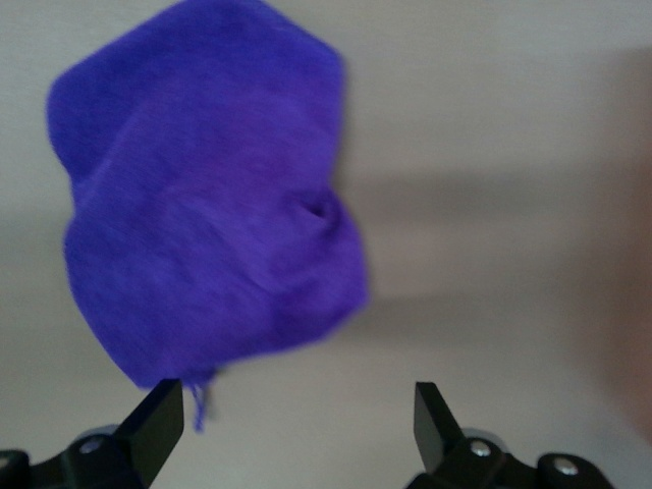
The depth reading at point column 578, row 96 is 9 inches.
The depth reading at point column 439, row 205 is 9 inches.
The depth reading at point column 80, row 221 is 8 inches.
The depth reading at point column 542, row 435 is 11 inches.
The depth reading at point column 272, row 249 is 8 inches.
